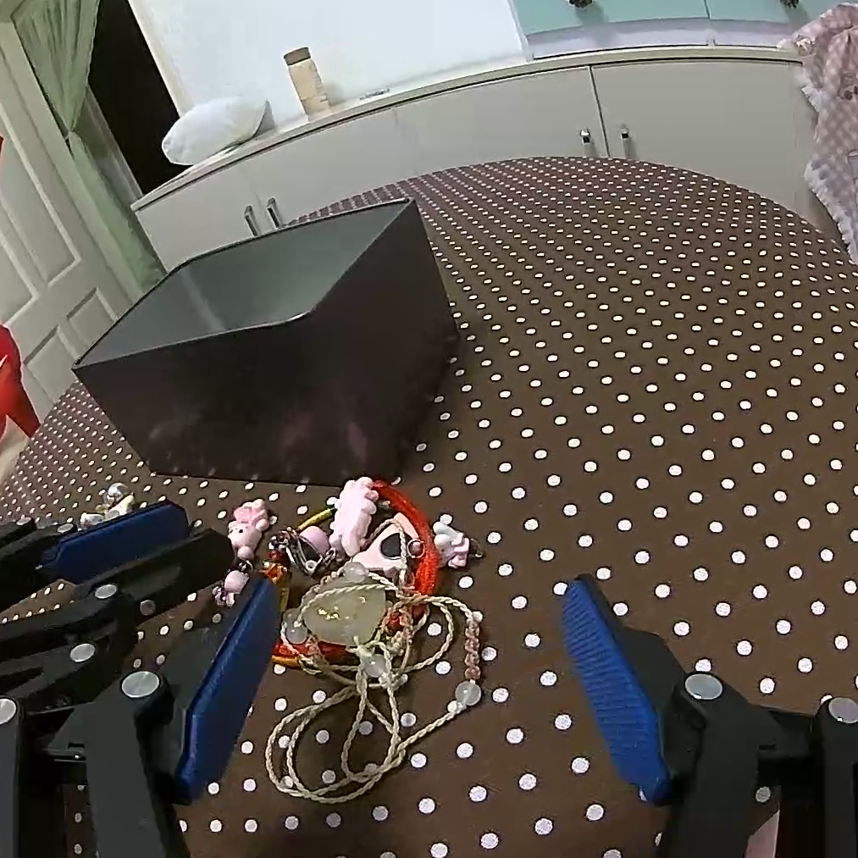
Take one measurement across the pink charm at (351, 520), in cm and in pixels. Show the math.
Real span ≈ 2.4 cm
Edges: (341, 549), (366, 477)
Apparent span = √((366 - 341)² + (549 - 477)²) = 76 px
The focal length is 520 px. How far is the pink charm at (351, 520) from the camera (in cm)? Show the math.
Distance = focal length × real span / apparent span = 520 × 2.4 / 76 = 16.4 cm
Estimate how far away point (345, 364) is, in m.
0.15
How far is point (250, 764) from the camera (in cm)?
11.7
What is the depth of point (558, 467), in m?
0.16
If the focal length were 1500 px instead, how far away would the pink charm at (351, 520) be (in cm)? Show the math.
Distance = focal length × real span / apparent span = 1500 × 2.4 / 76 = 47.4 cm
